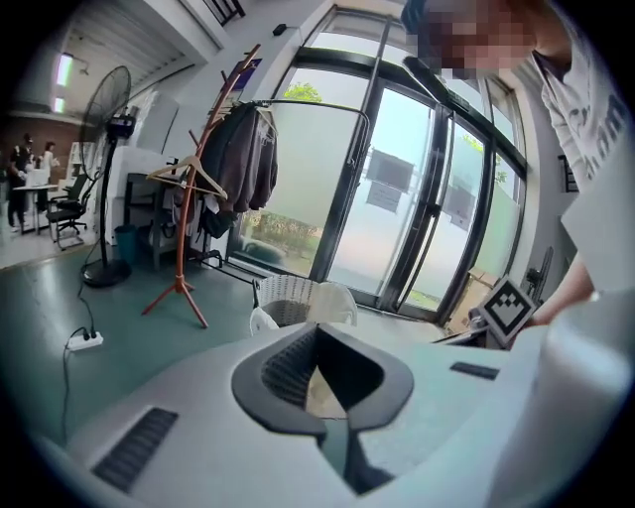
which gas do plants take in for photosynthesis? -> carbon dioxide
Distance of the spot at pixel (340, 142) from camera < 81 centimetres? Return a boolean. -> False
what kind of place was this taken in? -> It's an indoor workspace with a green floor, tall glass doors and an office-like area at the back.
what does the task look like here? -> It looks like something to do with handling the clothes or hangers on the rack, though no garment is being held yet.
Estimate the camera's range to the spot at pixel (221, 208). Measure in centimetres. Number only. -> 75.1
Please compare the orange coat stand at pixel (181, 231) and the dark jacket at pixel (243, 160) and say which is nearer to the camera. -> orange coat stand
Estimate how far from the lens the spot at pixel (305, 294) is. Measure in centimetres. Number only. -> 74.9
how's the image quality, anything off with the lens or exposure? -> It's a wide fisheye view with dark corners, bright light through the glass doors, and a pixelated patch over the person's face.
